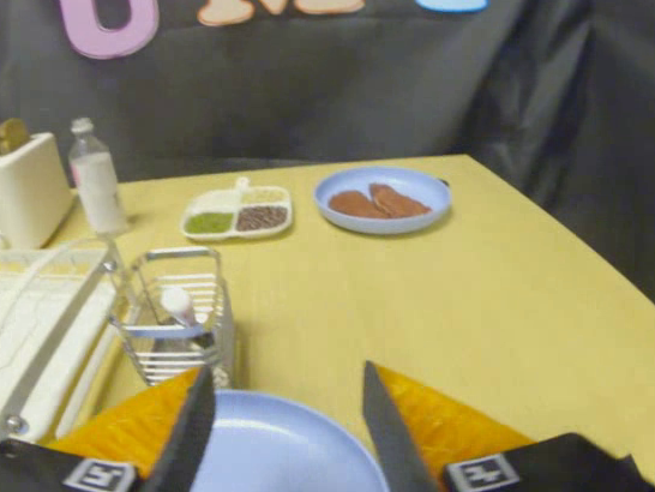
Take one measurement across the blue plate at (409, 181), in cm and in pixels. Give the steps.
True span ~ 20.3 cm
Edge pixels: (314, 195), (451, 205)
Span in pixels = sqrt((451 - 314)**2 + (205 - 195)**2) = 137 px
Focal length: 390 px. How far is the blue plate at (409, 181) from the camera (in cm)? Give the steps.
Distance = focal length * true span / span in pixels = 390 * 20.3 / 137 = 57.8 cm
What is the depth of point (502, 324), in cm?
34.0
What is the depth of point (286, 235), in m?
0.522
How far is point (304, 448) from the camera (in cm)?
23.5
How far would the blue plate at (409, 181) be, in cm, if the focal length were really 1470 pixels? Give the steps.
Distance = focal length * true span / span in pixels = 1470 * 20.3 / 137 = 217.8 cm
